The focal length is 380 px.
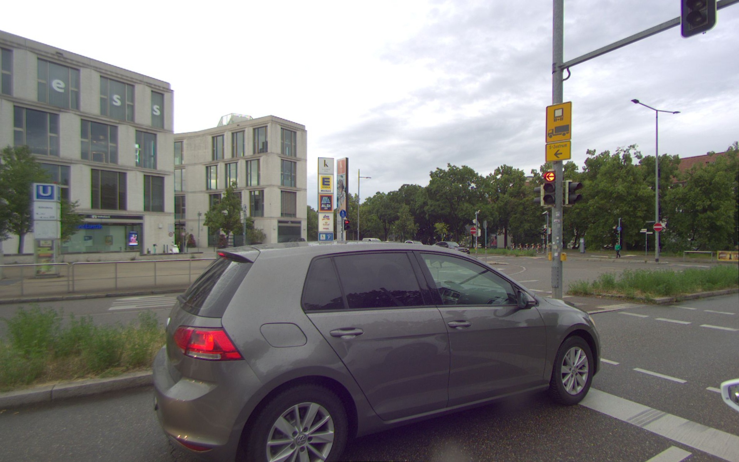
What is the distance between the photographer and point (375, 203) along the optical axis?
74818 mm

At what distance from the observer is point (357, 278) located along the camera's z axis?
3638 mm

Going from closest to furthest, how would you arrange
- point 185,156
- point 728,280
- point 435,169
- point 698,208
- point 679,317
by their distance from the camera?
point 679,317 < point 728,280 < point 698,208 < point 185,156 < point 435,169

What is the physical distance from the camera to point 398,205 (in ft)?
229

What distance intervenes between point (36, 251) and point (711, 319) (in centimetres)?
2203

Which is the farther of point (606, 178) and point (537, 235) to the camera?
point (537, 235)

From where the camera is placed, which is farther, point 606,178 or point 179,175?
point 179,175

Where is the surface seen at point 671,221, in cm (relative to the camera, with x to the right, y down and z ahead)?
(3906, -152, 4956)

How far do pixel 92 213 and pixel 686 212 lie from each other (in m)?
59.9

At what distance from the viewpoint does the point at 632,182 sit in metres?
46.9

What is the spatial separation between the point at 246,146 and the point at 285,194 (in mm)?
7901

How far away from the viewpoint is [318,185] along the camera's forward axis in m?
39.2

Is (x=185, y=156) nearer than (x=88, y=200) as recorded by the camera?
No

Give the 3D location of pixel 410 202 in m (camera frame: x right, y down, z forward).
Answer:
(6.79, -5.38, 68.04)

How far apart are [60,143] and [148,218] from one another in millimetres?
8801

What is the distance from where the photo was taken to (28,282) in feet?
44.5

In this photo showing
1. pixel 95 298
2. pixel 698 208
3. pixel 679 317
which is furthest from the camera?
pixel 698 208

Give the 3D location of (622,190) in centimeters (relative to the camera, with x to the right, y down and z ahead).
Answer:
(3017, -497, 4564)

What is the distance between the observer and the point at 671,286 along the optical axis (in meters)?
10.6

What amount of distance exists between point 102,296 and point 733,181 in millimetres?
55946

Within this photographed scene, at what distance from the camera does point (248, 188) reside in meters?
50.4

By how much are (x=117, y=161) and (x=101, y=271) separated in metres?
21.5

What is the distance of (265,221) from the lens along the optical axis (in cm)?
4841
